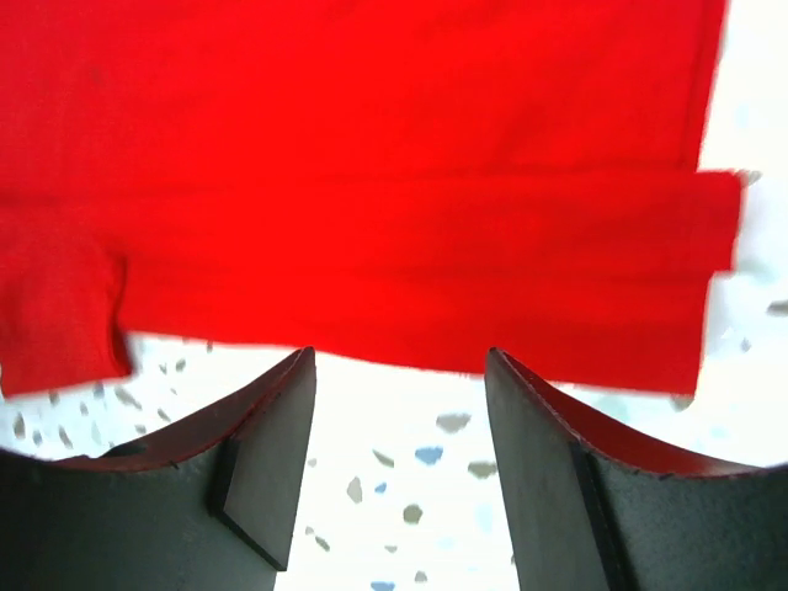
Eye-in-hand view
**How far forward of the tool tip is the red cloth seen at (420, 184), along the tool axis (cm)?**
About 12.8 centimeters.

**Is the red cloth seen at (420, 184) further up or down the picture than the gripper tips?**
Up.

